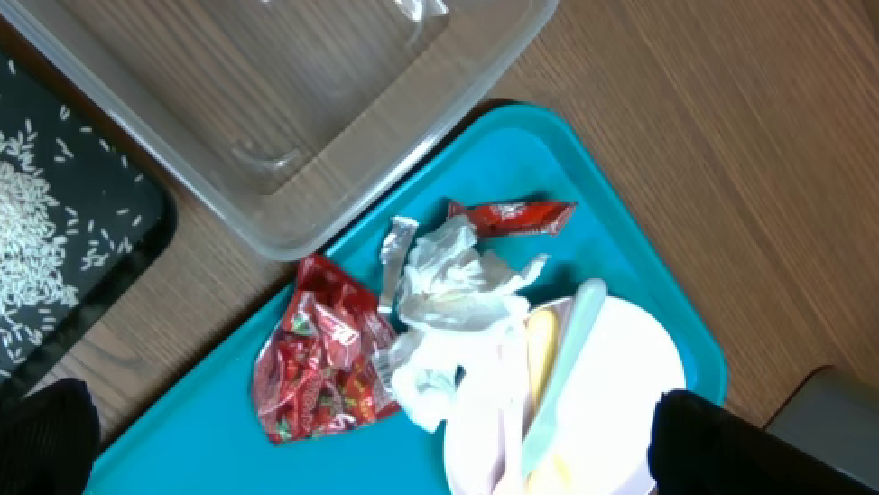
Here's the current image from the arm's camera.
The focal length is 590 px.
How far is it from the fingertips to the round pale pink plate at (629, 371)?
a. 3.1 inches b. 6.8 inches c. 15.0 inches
c. 15.0 inches
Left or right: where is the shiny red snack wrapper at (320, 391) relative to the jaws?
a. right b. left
b. left
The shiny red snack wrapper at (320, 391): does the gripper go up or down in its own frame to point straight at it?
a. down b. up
a. down
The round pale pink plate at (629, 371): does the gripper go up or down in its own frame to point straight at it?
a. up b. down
b. down
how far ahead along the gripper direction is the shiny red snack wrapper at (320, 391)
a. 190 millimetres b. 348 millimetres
a. 190 millimetres
